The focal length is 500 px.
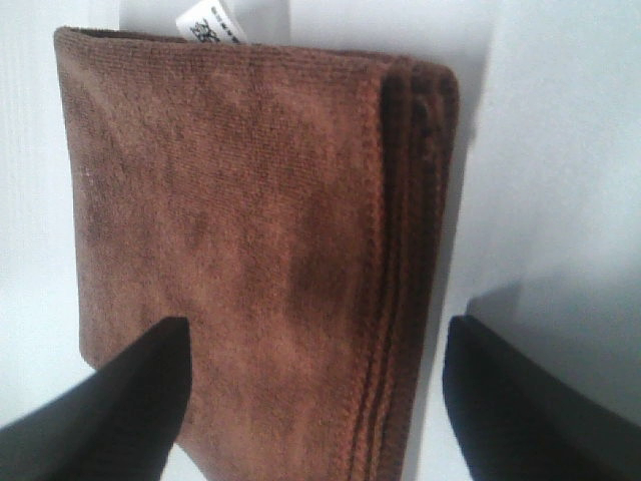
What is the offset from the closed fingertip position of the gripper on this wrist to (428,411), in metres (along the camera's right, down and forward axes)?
(0.029, 0.020, 0.018)

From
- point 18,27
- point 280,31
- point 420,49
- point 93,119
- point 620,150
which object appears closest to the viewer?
point 620,150

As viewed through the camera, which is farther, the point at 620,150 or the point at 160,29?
the point at 160,29

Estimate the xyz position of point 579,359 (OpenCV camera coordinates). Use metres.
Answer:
(0.056, 0.030, 0.110)

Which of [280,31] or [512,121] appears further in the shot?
[280,31]

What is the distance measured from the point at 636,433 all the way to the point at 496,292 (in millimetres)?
48

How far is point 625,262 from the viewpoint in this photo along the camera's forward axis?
0.332 feet

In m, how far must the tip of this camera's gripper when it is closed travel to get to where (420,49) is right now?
0.08

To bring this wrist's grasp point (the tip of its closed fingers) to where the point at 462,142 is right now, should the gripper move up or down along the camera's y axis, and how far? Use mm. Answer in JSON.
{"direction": "up", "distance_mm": 50}

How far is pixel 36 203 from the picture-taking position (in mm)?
312

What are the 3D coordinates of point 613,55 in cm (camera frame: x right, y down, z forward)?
(5.6, -3.2, 9.6)

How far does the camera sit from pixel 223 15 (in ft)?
0.51

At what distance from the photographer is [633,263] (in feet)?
0.33

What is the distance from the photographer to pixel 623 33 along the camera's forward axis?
0.311ft

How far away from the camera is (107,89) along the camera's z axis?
17.5 centimetres

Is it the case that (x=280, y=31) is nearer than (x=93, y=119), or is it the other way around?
(x=280, y=31)

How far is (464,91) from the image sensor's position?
11.5 centimetres

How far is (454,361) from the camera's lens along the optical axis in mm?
117

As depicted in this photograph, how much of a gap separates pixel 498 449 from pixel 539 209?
50 mm

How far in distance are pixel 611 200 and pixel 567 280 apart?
0.063 ft

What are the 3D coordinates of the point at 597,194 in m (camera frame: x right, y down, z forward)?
(0.056, -0.006, 0.102)

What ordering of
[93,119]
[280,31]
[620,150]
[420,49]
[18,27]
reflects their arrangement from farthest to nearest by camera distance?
[18,27]
[93,119]
[280,31]
[420,49]
[620,150]

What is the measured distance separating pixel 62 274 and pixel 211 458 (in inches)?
6.87

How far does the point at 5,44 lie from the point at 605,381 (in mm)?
341

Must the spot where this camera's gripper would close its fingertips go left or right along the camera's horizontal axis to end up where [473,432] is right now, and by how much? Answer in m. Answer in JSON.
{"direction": "right", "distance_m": 0.032}

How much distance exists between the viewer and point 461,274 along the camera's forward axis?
0.407 feet

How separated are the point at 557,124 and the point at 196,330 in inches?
5.09
